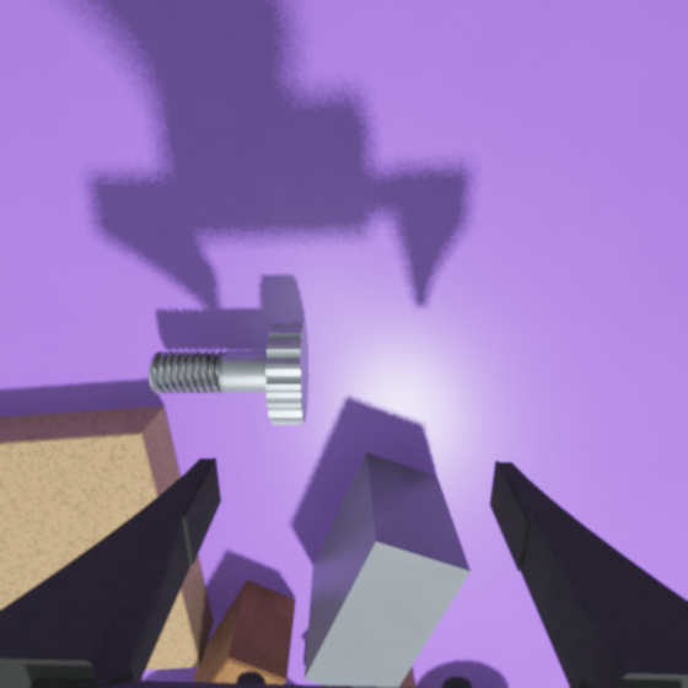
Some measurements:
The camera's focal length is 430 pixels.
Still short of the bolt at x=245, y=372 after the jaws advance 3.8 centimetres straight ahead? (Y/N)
Y
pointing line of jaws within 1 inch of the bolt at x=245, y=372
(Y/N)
N
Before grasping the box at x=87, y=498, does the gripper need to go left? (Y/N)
Y
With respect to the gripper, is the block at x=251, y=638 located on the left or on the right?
left
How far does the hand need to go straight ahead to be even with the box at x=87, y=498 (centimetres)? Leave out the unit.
5.0
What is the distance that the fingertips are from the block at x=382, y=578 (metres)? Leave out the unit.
0.066
